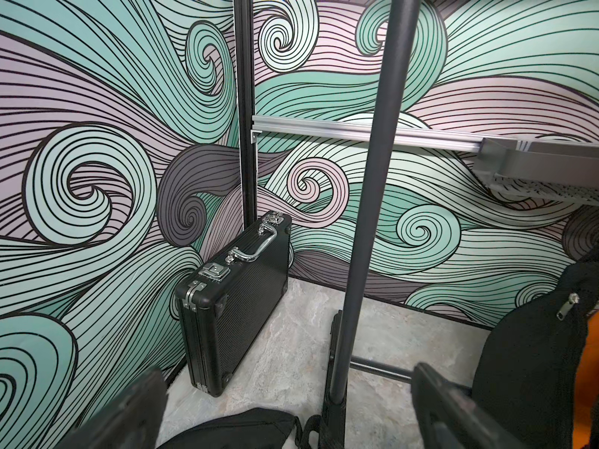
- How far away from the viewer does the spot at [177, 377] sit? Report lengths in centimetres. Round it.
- approximately 45 cm
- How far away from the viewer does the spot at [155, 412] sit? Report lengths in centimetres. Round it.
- approximately 8 cm
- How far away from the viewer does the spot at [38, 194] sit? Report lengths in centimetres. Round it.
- approximately 25 cm
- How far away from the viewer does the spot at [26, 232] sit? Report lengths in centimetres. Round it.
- approximately 24 cm
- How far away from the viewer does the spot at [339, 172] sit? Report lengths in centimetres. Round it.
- approximately 62 cm
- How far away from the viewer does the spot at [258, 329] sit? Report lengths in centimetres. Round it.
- approximately 52 cm
